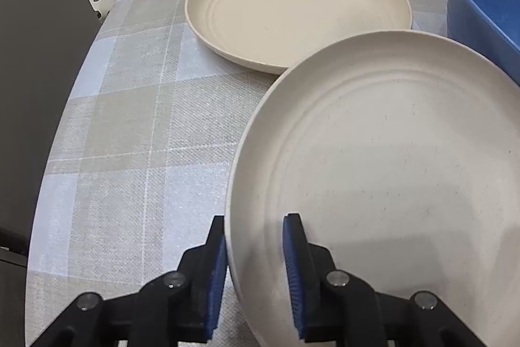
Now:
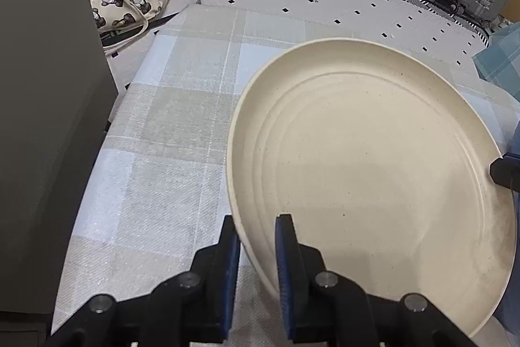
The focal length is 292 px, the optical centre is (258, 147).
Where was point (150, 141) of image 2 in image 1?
[128, 25]
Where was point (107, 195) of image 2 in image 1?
[95, 65]
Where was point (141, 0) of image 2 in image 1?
out of view
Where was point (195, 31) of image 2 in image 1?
out of view
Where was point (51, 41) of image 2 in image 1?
[50, 5]
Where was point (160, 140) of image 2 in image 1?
[136, 22]
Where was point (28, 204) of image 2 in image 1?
[42, 136]
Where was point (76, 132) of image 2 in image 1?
hidden
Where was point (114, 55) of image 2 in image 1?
hidden
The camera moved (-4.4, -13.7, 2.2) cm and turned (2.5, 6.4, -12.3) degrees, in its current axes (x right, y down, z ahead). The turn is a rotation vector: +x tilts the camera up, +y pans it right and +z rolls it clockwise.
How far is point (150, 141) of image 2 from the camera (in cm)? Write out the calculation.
Match in image 1: (128, 25)
Lens distortion: too large to triangulate
Depth by eye ≈ 22.9 cm
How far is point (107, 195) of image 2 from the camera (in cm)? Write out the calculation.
Match in image 1: (95, 65)
Lens distortion: too large to triangulate
Depth by eye ≈ 20.0 cm
